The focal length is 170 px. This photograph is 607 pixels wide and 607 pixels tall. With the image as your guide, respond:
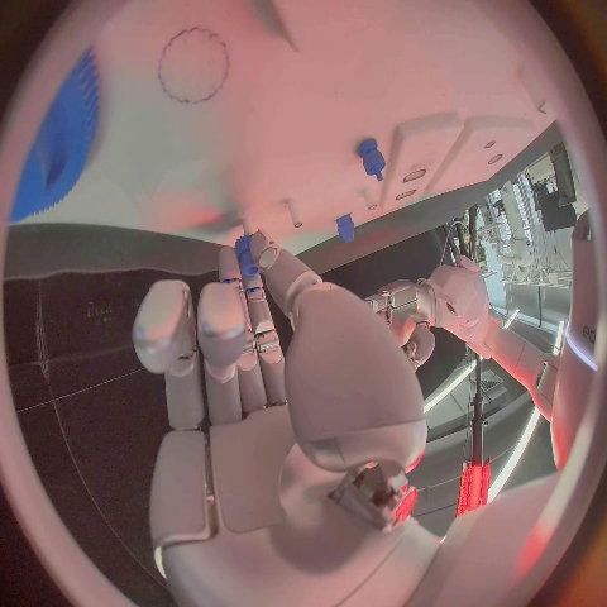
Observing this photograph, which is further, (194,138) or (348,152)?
(348,152)

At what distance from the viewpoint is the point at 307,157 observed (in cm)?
9.1

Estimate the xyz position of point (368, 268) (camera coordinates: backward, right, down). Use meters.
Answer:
(-0.693, 0.303, -0.117)

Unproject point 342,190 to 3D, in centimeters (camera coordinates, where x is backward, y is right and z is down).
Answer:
(-13.9, 4.0, -8.1)

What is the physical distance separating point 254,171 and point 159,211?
63 mm

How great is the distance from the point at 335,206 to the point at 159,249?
0.174 metres

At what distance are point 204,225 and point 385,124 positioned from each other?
0.452 ft

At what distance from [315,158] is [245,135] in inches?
1.87

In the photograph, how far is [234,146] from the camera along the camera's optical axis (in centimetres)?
6.6

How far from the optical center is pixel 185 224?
10.4 centimetres

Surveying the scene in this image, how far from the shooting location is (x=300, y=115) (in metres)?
0.061

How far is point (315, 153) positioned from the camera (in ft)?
0.292

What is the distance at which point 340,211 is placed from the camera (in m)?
0.185

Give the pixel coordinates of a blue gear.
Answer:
(57,141)

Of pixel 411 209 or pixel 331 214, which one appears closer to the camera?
pixel 331 214

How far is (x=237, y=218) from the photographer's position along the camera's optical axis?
12.7 cm

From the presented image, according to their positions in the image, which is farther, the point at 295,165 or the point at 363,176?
the point at 363,176

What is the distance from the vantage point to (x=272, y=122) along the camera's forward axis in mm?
61
